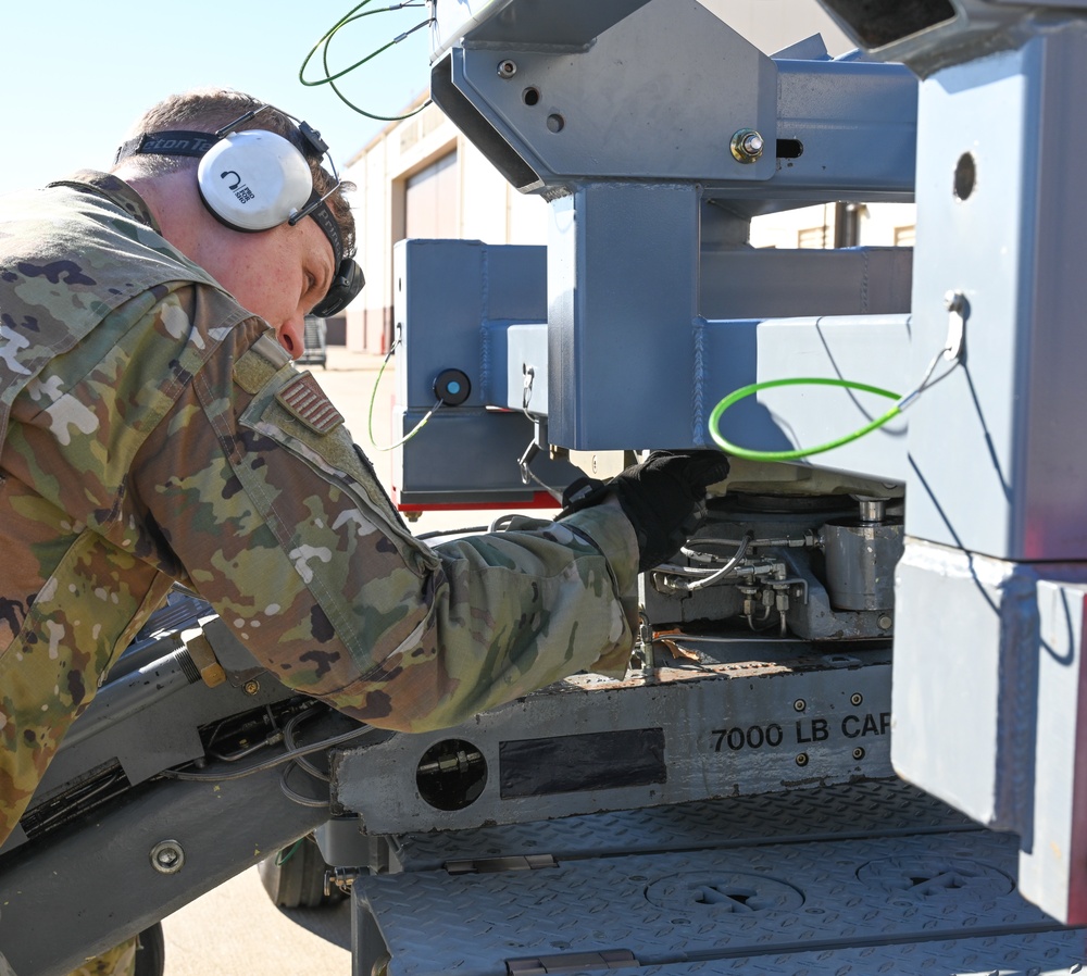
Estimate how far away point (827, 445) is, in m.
1.258
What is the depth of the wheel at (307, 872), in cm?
379.1
